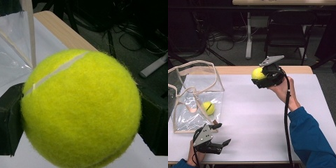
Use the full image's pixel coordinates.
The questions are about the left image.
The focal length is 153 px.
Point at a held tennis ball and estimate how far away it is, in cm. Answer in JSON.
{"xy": [80, 108], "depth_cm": 6.7}
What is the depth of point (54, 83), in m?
0.07
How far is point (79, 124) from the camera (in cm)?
6.6
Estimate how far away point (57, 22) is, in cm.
54.8
